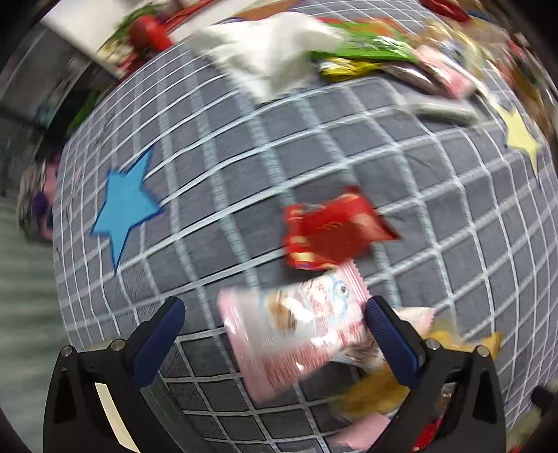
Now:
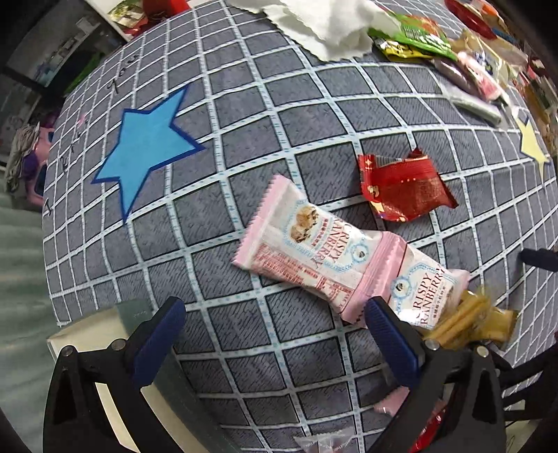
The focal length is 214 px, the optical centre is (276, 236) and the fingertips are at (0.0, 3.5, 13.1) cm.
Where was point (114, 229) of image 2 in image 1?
[109, 278]
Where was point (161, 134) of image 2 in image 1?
[135, 197]
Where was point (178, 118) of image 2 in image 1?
[146, 180]
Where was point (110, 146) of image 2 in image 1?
[100, 204]
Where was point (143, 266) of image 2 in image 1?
[133, 307]
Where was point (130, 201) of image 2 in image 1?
[118, 254]
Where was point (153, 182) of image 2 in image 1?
[133, 239]
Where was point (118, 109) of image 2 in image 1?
[104, 168]
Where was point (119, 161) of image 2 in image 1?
[108, 219]
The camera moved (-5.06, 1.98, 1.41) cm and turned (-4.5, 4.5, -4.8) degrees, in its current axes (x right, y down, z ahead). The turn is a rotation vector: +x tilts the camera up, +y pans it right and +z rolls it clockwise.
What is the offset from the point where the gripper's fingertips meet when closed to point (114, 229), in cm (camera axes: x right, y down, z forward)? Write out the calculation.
Same point in image 1: (109, 278)
Lens distortion: too large to triangulate
Estimated depth ≈ 14.1 cm
Right of the camera ≈ -13.5 cm
Down from the camera ≈ -0.6 cm
From the fingertips = (right, down, depth) - fingertips = (-13.5, -0.6, 14.1) - (0.0, 3.5, 13.1) = (-13.5, -4.1, 1.0) cm
Between the fingers? no
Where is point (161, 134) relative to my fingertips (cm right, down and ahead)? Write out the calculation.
Same point in image 1: (135, 197)
Lens distortion: too large to triangulate
Estimated depth ≈ 14.0 cm
Right of the camera ≈ -9.2 cm
Down from the camera ≈ -8.2 cm
From the fingertips = (right, down, depth) - fingertips = (-9.2, -8.2, 14.0) - (0.0, 3.5, 13.1) = (-9.2, -11.7, 0.9) cm
Between the fingers? no
